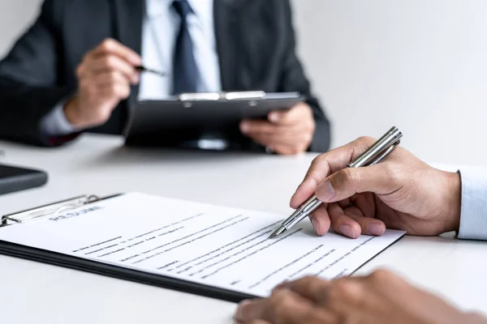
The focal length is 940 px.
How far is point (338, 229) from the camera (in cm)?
80.6
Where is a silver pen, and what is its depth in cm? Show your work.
Location: (358, 163)
Edges: (269, 237), (400, 132)
Size in the image = √((400 - 269)² + (237 - 132)²) = 168 px
Real size ≈ 14.6 cm
Depth = focal length × real size / size in the image = 940 × 14.6 / 168 = 81.7 cm
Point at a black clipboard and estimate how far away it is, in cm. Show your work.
Location: (200, 115)
Edges: (123, 131), (303, 97)
Size in the image = √((303 - 123)² + (131 - 97)²) = 183 px
Real size ≈ 22.4 cm
Depth = focal length × real size / size in the image = 940 × 22.4 / 183 = 115.1 cm
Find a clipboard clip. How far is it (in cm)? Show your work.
Location: (221, 95)
Edges: (178, 97), (265, 95)
Size in the image = √((265 - 178)² + (97 - 95)²) = 87 px
Real size ≈ 10.4 cm
Depth = focal length × real size / size in the image = 940 × 10.4 / 87 = 112.4 cm
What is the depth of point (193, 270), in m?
0.714
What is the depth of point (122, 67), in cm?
122.8
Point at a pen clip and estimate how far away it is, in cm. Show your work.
Location: (385, 153)
Edges: (368, 165), (400, 141)
Size in the image = √((400 - 368)² + (165 - 141)²) = 40 px
Real size ≈ 3.5 cm
Depth = focal length × real size / size in the image = 940 × 3.5 / 40 = 82.2 cm
